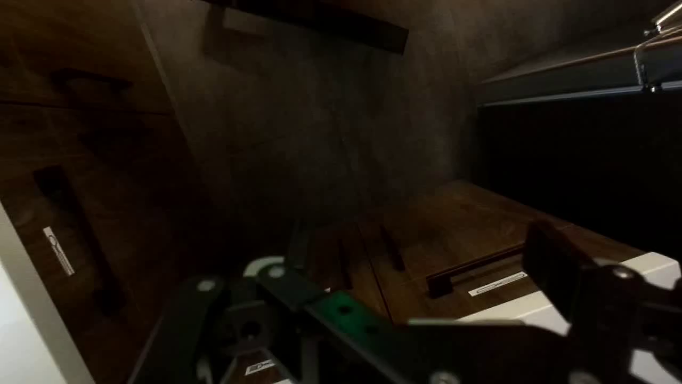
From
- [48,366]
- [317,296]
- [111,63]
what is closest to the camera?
[317,296]

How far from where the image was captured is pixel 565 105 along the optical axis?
88.4 cm

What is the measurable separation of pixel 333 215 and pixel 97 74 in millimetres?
770

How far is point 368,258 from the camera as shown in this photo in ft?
2.801

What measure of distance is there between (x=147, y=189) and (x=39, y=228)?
34.4cm

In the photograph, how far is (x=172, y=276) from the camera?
79.0 cm

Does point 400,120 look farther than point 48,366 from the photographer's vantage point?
Yes

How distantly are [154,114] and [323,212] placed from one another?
58.3cm

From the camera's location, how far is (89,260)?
55.5 cm

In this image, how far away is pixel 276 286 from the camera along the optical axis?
0.359 feet

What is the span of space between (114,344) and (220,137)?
0.807 m

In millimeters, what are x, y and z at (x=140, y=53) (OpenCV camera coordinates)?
(-551, -382, 1067)

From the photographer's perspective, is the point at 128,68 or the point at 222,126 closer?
the point at 128,68

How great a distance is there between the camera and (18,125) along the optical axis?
516 mm

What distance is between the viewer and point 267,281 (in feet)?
0.367

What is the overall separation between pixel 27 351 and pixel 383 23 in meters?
1.129

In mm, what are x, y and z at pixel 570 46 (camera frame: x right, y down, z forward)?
(636, -411, 1093)

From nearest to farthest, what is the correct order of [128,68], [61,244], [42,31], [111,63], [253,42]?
[61,244]
[42,31]
[111,63]
[128,68]
[253,42]

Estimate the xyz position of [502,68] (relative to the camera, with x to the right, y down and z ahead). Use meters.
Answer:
(0.517, -0.407, 1.267)

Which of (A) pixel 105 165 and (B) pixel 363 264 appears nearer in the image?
(A) pixel 105 165

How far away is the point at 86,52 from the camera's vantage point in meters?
0.772

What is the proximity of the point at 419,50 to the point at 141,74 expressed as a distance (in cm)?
81.6

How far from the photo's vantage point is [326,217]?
4.318 feet
